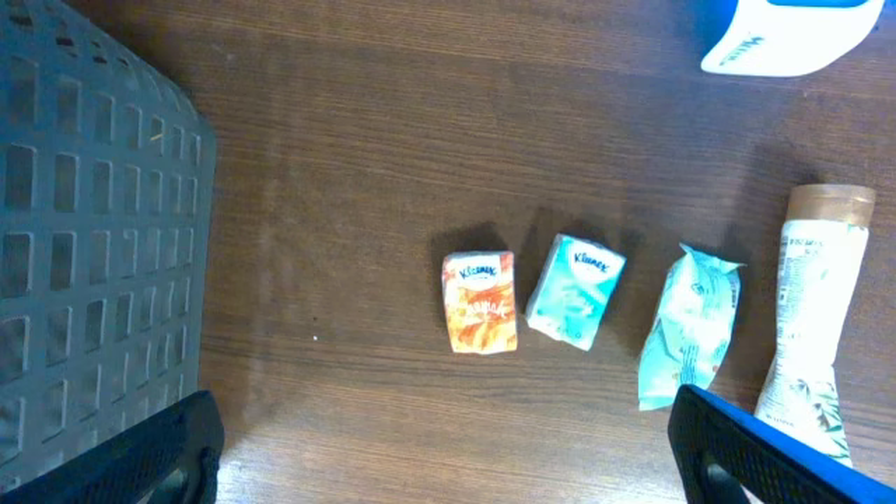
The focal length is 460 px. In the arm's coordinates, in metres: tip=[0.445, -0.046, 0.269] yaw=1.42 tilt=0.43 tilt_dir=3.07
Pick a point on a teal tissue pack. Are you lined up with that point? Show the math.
Teal tissue pack: pixel (583, 268)
Where the gripper would land: (461, 289)
Gap right in the picture ≈ 0.091 m
Gap up in the picture ≈ 0.018 m
Picture right, in the arm's axes = (cos(yaw), sin(yaw)) = (cos(1.42), sin(1.42)) = (0.150, 0.989)
Picture up, in the arm's axes = (-sin(yaw), cos(yaw)) = (-0.989, 0.150)
Move = gap right × picture right + gap up × picture up = 0.091 × (0.150, 0.989) + 0.018 × (-0.989, 0.150) = (-0.004, 0.093) m
Goal = tip + move = (0.445, -0.046) + (-0.004, 0.093) = (0.441, 0.047) m
Length of the move = √((-0.004)² + 0.093²) = 0.093 m
Lined up (within 0.02 m)? 0.093 ≥ 0.02, so no
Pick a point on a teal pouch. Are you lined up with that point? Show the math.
Teal pouch: pixel (689, 338)
Where the gripper would land: (461, 289)
Gap right in the picture ≈ 0.164 m
Gap up in the picture ≈ -0.031 m
Picture right, in the arm's axes = (cos(yaw), sin(yaw)) = (cos(1.42), sin(1.42)) = (0.150, 0.989)
Picture up, in the arm's axes = (-sin(yaw), cos(yaw)) = (-0.989, 0.150)
Move = gap right × picture right + gap up × picture up = 0.164 × (0.150, 0.989) + (-0.031) × (-0.989, 0.150) = (0.055, 0.158) m
Goal = tip + move = (0.445, -0.046) + (0.055, 0.158) = (0.500, 0.112) m
Length of the move = √(0.055² + 0.158²) = 0.167 m
Lined up (within 0.02 m)? 0.167 ≥ 0.02, so no
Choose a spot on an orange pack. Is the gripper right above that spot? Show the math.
Orange pack: pixel (478, 272)
Where the gripper would land: (461, 289)
Gap right in the picture ≈ 0.013 m
Gap up in the picture ≈ 0.014 m
Picture right, in the arm's axes = (cos(yaw), sin(yaw)) = (cos(1.42), sin(1.42)) = (0.150, 0.989)
Picture up, in the arm's axes = (-sin(yaw), cos(yaw)) = (-0.989, 0.150)
Move = gap right × picture right + gap up × picture up = 0.013 × (0.150, 0.989) + 0.014 × (-0.989, 0.150) = (-0.012, 0.015) m
Goal = tip + move = (0.445, -0.046) + (-0.012, 0.015) = (0.433, -0.031) m
Length of the move = √((-0.012)² + 0.015²) = 0.019 m
Lined up (within 0.02 m)? 0.019 < 0.02, so yes
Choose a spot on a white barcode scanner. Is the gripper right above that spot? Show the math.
White barcode scanner: pixel (788, 37)
Where the gripper would land: (461, 289)
Gap right in the picture ≈ 0.218 m
Gap up in the picture ≈ 0.175 m
Picture right, in the arm's axes = (cos(yaw), sin(yaw)) = (cos(1.42), sin(1.42)) = (0.150, 0.989)
Picture up, in the arm's axes = (-sin(yaw), cos(yaw)) = (-0.989, 0.150)
Move = gap right × picture right + gap up × picture up = 0.218 × (0.150, 0.989) + 0.175 × (-0.989, 0.150) = (-0.140, 0.242) m
Goal = tip + move = (0.445, -0.046) + (-0.140, 0.242) = (0.305, 0.196) m
Length of the move = √((-0.140)² + 0.242²) = 0.280 m
Lined up (within 0.02 m)? 0.280 ≥ 0.02, so no
